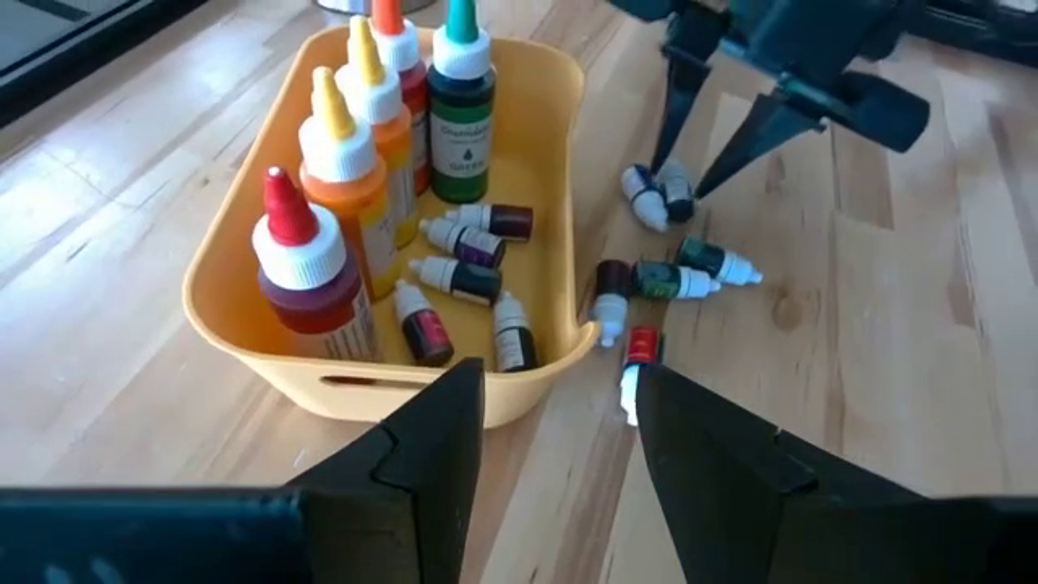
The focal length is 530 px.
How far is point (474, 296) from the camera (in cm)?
27.0
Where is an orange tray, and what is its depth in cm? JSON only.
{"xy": [232, 317], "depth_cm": 18.4}
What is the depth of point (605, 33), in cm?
46.0
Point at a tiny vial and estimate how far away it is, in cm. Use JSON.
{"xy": [471, 244], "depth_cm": 28.0}
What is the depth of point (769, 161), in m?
0.379
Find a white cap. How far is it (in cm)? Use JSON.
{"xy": [300, 266], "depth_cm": 16.7}
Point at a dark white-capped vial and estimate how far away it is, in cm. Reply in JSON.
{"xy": [419, 322], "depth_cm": 25.1}
